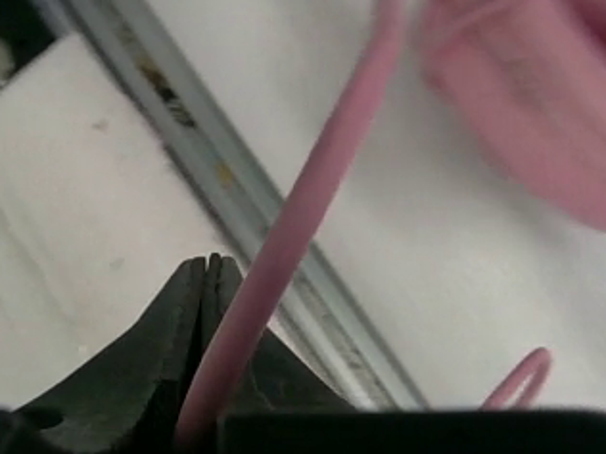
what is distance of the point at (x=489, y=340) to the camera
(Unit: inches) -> Looks like 13.9 inches.
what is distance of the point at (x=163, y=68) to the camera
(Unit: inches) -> Looks like 14.5 inches.
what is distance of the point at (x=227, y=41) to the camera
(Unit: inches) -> Looks like 14.3 inches.
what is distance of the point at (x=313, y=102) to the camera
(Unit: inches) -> Looks like 14.1 inches.
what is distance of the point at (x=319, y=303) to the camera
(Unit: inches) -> Looks like 14.3 inches.
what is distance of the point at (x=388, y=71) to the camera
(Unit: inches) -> Looks like 13.8 inches.
